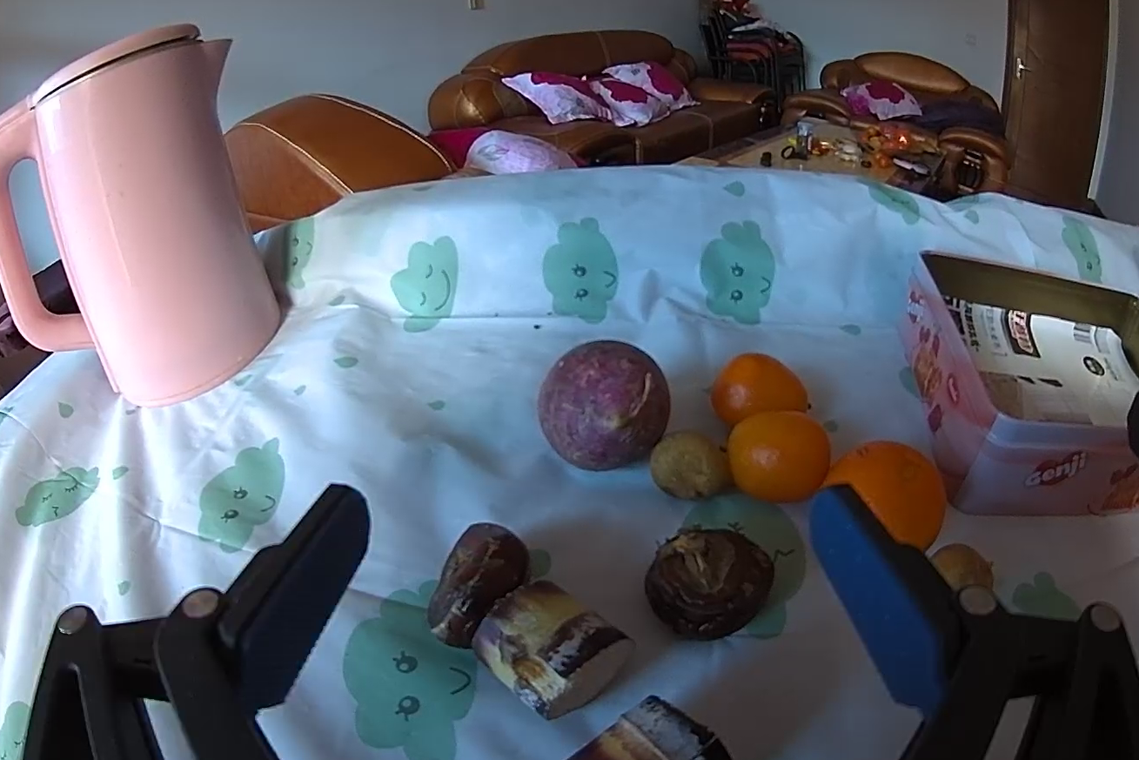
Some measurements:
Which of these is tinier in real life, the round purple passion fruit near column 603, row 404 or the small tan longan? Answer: the small tan longan
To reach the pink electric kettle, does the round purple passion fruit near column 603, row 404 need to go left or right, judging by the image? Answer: left
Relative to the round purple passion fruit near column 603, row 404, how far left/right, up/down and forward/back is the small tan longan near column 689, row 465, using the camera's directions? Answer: 3.1 cm right; 2.3 cm down; 0.1 cm forward
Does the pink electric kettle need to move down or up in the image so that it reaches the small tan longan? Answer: down
